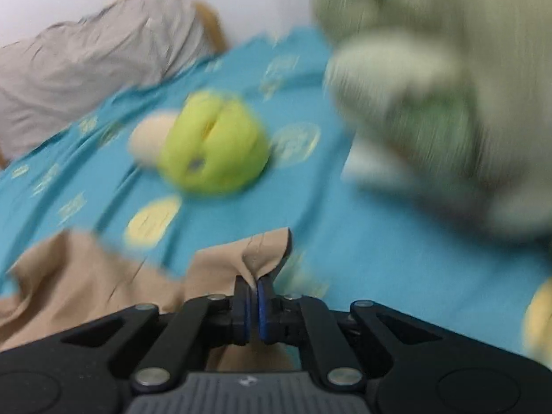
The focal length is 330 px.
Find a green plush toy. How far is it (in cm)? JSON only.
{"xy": [211, 148], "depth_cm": 34.4}
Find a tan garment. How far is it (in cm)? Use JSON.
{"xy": [51, 280], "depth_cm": 23.0}
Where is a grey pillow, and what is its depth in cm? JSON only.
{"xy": [46, 80], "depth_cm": 71.0}
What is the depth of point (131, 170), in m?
0.454
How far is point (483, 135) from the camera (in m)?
0.114
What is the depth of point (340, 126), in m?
0.403
